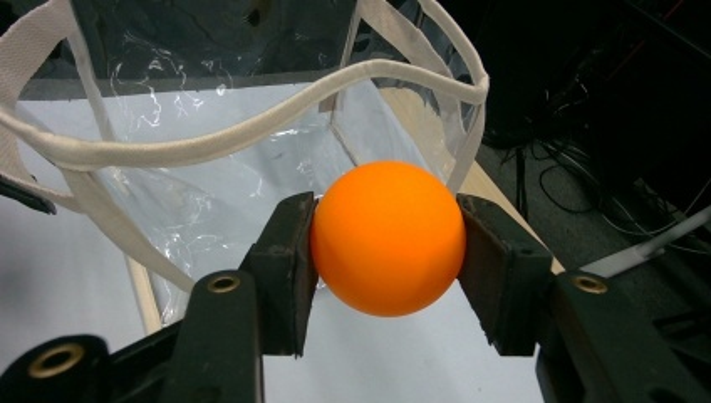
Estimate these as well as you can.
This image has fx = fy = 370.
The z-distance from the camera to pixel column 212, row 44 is 33.2 cm.
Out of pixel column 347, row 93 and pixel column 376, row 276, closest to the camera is pixel column 376, row 276.
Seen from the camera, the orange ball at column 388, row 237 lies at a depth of 7.8 cm.
